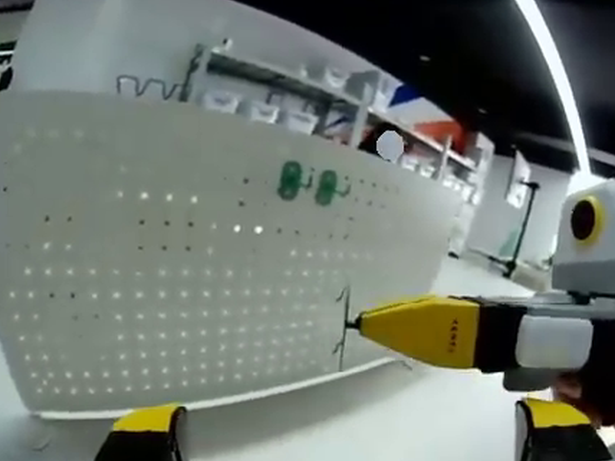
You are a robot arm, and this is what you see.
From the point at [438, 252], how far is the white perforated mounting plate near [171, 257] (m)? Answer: 0.47 m
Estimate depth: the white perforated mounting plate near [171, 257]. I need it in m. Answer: 0.29 m
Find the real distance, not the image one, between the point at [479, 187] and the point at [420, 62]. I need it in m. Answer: 2.47 m
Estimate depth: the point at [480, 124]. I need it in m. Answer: 4.12 m
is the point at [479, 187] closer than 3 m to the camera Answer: no
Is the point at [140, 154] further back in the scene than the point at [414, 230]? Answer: no
